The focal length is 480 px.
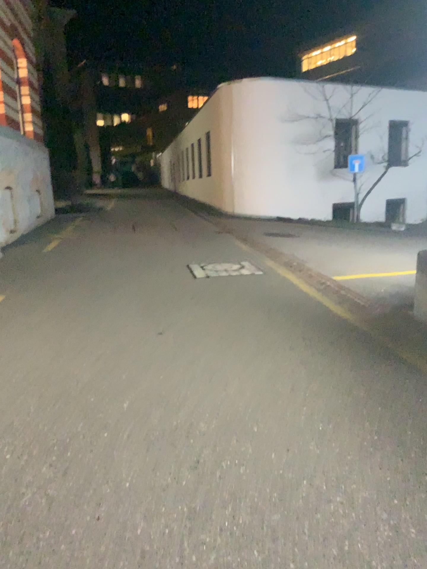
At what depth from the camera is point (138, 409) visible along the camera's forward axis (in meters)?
3.12

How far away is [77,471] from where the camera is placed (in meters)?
2.47

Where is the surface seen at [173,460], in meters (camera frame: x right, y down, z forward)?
(-0.21, 0.98, 2.57)

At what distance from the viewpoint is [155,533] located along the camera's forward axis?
2045mm

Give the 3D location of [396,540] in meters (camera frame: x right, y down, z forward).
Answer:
(0.77, 1.10, 2.01)

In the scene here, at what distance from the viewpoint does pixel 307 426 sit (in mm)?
2895

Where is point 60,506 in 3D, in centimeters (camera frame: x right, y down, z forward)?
(-71, 106, 221)

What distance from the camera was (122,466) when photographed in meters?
2.51

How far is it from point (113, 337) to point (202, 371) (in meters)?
1.07

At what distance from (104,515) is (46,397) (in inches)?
52.6

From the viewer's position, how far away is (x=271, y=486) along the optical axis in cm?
234

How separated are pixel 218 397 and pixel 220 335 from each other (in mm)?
1197

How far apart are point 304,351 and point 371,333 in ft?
2.62

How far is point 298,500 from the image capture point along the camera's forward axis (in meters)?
2.25

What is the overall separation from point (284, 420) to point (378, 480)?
2.30 feet

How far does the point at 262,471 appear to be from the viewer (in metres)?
2.46

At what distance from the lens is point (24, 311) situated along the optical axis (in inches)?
197
